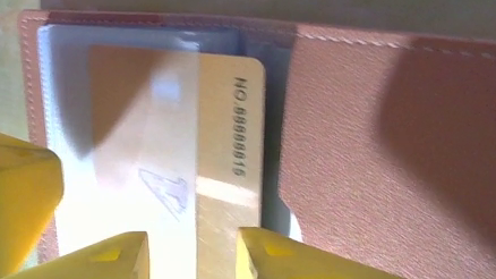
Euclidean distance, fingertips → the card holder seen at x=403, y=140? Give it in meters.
Close to 0.052 meters.

